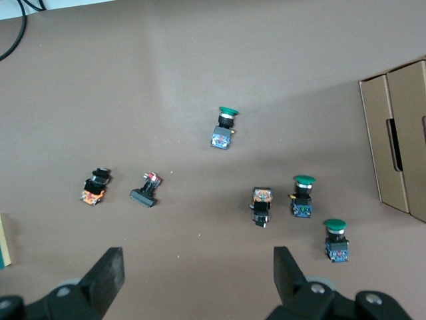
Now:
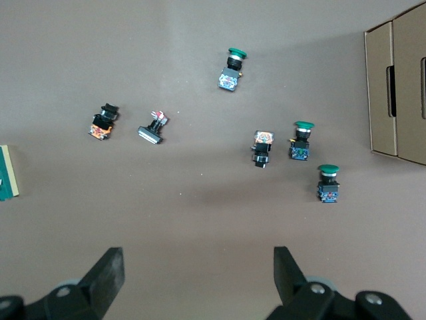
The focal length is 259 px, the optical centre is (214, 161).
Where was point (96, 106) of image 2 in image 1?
[88, 170]
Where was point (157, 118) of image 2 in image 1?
[149, 180]
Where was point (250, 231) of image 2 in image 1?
[255, 294]
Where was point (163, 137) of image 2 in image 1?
[157, 198]
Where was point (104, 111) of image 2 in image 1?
[95, 177]
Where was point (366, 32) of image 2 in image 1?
[361, 81]
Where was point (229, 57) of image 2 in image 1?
[220, 116]
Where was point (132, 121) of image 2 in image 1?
[124, 183]
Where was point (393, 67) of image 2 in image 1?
[393, 120]
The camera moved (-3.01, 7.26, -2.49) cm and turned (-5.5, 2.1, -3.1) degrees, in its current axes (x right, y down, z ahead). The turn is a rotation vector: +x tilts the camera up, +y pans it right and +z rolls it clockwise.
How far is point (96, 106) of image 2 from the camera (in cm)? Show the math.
Same point in image 1: (88, 170)
Lens distortion: small
With the camera's turn undone = (88, 170) rotated by (5.5, -2.1, 3.1) degrees = (76, 138)
Shift in y = 138 − 106 = 32 px
Pixels from centre = 138 − 161 = -23 px
Depth = (focal length × move down − pixels from centre × move ahead) / shift = (259 × 7.26 − (-23) × (-2.49)) / 32 = (1880.34 − 57.27) / 32 = 1823.07 / 32 = 57.0 cm
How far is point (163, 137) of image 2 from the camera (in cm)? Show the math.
Same point in image 1: (157, 198)
Lens distortion: small
With the camera's turn undone = (157, 198) rotated by (5.5, -2.1, 3.1) degrees = (146, 170)
Shift in y = 170 − 137 = 33 px
Pixels from centre = 170 − 161 = 9 px
Depth = (focal length × move down − pixels from centre × move ahead) / shift = (259 × 7.26 − 9 × (-2.49)) / 33 = (1880.34 − (-22.41)) / 33 = 1902.75 / 33 = 57.7 cm
